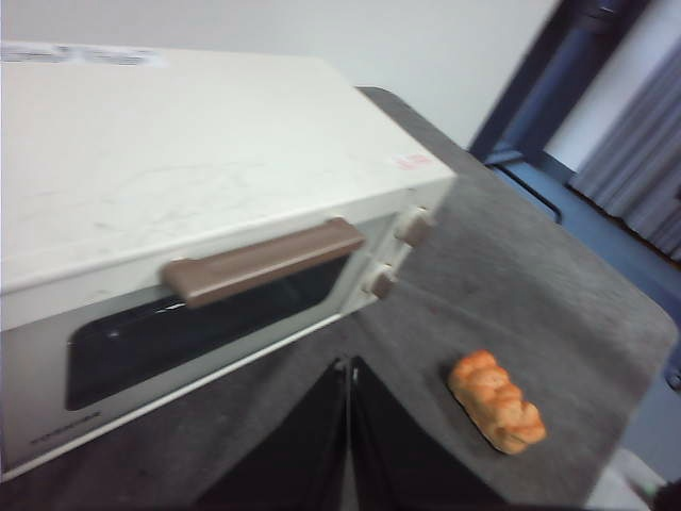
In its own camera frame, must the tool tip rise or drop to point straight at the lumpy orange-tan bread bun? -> Down.
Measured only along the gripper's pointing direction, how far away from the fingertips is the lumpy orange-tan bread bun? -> 0.276 m.
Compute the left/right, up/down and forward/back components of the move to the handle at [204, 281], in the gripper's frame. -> 0.075 m to the left / 0.029 m down / 0.124 m forward.
